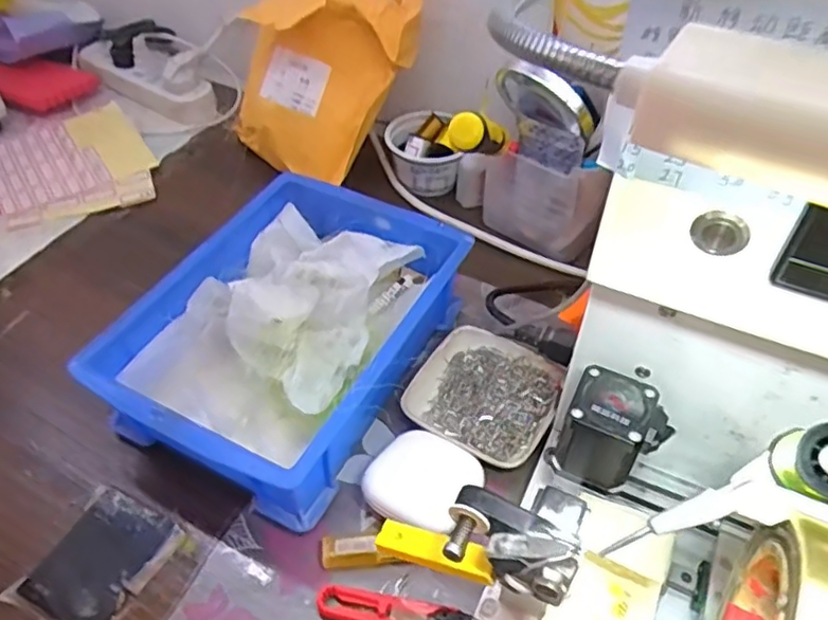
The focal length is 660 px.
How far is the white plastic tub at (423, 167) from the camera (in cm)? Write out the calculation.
Endpoints: (422, 110), (422, 197)
Real span: about 8.5 cm
Span in the image = 197 - 110 = 87 px
Distance from the camera = focal length * real span / span in the image = 660 * 8.5 / 87 = 64.5 cm
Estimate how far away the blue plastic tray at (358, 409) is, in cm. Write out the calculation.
Endpoints: (444, 224), (259, 513)
Real span: about 25.0 cm
Span in the image = sqrt((444 - 259)^2 + (513 - 224)^2) = 343 px
Distance from the camera = focal length * real span / span in the image = 660 * 25.0 / 343 = 48.1 cm
